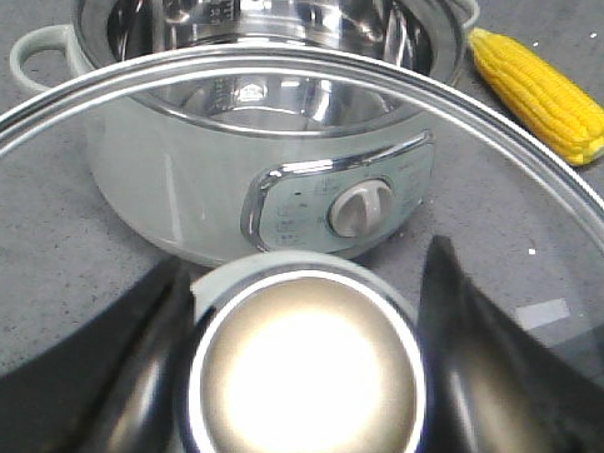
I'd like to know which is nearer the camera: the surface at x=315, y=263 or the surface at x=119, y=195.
Of the surface at x=315, y=263 and the surface at x=119, y=195, the camera is closer to the surface at x=315, y=263.

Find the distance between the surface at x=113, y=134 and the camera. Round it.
The surface at x=113, y=134 lies at roughly 34 cm from the camera.

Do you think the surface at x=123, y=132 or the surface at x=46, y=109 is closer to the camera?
Out of the surface at x=123, y=132 and the surface at x=46, y=109, closest to the camera is the surface at x=46, y=109.

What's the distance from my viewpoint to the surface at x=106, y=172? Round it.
The z-distance from the camera to the surface at x=106, y=172 is 37 cm.

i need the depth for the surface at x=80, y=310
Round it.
Relative to the camera, the surface at x=80, y=310 sits at a depth of 38 cm.

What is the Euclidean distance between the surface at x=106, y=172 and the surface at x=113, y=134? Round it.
A string stretched from the surface at x=106, y=172 to the surface at x=113, y=134 would measure 4 cm.

